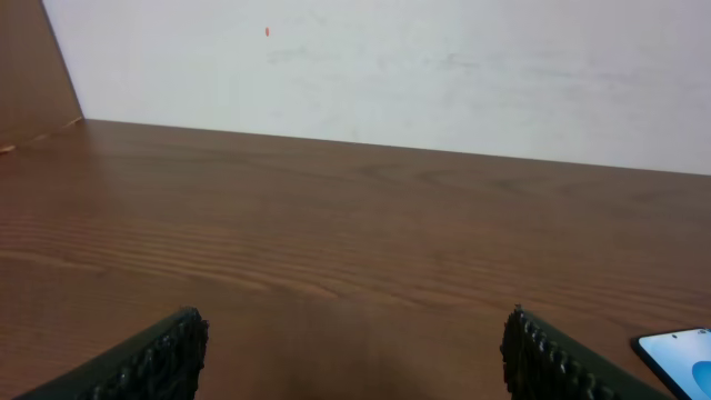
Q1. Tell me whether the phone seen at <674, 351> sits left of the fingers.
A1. No.

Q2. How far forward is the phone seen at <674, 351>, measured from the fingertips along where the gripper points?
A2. Approx. 12.9 cm.

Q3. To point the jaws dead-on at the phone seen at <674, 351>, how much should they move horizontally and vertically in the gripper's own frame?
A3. Right: 24.8 cm; down: 15.7 cm.

